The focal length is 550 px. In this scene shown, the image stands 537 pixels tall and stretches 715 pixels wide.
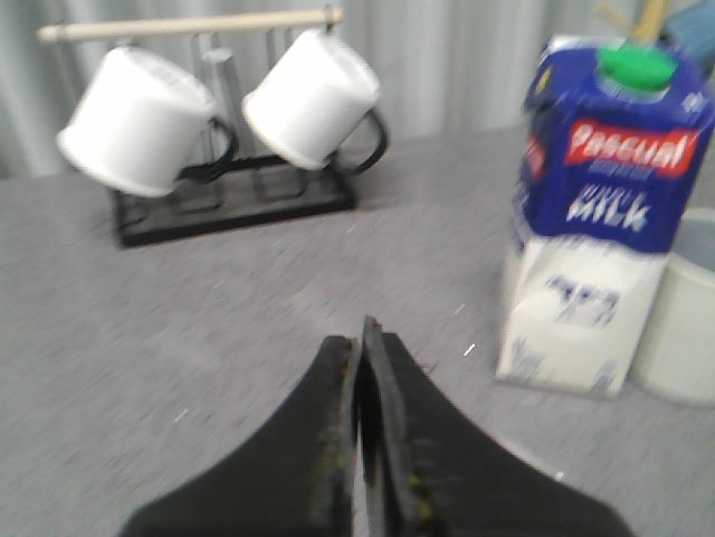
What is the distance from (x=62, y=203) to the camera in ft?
1.827

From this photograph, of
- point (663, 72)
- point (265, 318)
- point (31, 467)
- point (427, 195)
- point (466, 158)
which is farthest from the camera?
point (466, 158)

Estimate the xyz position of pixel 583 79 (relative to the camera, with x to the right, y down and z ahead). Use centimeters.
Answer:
(10.5, -7.6, 25.8)

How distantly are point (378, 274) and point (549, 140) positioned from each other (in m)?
0.214

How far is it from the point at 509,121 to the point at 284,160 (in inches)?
13.04

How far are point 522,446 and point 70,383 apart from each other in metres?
0.285

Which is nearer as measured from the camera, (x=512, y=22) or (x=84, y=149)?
(x=84, y=149)

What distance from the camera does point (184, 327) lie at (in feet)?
1.320

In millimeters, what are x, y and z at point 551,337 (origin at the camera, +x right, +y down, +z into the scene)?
(113, 55, 322)

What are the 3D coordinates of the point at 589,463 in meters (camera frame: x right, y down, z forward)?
(0.128, 0.121, 0.305)

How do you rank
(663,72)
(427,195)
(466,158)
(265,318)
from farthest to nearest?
(466,158) → (427,195) → (265,318) → (663,72)

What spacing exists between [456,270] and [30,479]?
1.060ft

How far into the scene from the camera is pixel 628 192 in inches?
10.51

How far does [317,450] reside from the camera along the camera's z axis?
0.071m

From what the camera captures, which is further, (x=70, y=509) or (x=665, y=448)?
(x=665, y=448)

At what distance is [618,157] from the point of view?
0.851 ft

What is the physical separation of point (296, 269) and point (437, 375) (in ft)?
0.519

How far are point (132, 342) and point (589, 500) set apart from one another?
0.380 metres

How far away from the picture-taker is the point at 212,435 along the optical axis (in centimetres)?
32.3

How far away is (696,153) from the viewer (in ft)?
0.825

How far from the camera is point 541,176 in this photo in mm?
281

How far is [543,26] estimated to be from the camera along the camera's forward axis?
0.689 m
